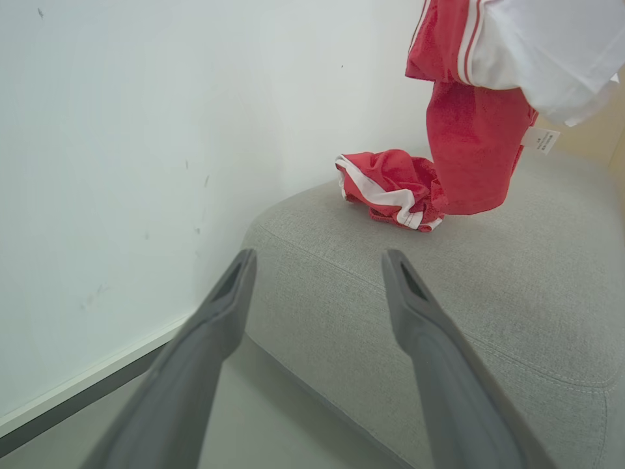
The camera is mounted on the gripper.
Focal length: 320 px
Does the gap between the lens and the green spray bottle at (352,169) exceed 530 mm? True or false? No green spray bottle in this image.
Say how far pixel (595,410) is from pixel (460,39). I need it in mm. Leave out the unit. 372
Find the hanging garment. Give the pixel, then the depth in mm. (472,150), 335 mm
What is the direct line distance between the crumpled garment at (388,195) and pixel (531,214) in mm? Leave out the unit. 278
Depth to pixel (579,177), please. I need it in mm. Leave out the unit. 755
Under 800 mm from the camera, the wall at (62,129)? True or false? True.
